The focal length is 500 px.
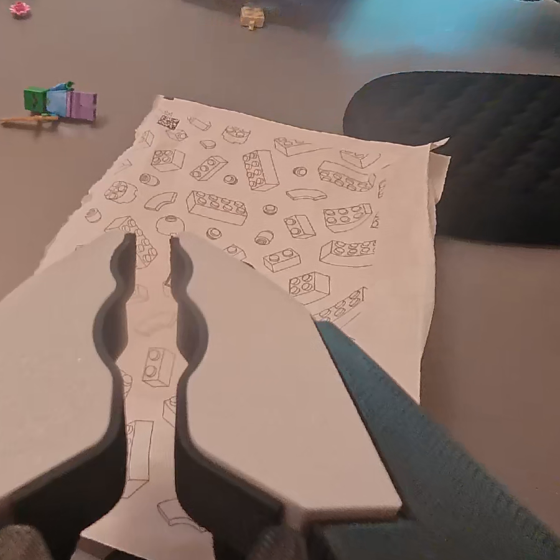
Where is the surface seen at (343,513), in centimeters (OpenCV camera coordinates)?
(0.7, 2.9, 6.7)

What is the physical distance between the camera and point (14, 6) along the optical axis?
1.095ft

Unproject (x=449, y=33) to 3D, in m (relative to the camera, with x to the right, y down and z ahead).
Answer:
(0.117, -0.184, 0.415)

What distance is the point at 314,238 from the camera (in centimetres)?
24.2

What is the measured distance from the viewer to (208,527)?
0.074 meters

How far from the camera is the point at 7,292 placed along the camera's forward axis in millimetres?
203

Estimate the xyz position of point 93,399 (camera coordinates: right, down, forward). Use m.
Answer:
(-0.029, 0.018, 0.073)

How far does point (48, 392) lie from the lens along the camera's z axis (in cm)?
7.2

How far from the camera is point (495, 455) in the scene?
0.213 meters

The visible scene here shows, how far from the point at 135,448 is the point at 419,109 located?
246 mm

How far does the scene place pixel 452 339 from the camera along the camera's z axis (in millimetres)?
241

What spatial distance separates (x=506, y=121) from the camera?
1.042 feet

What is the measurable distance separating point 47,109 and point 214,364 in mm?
257

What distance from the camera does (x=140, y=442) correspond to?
166 mm
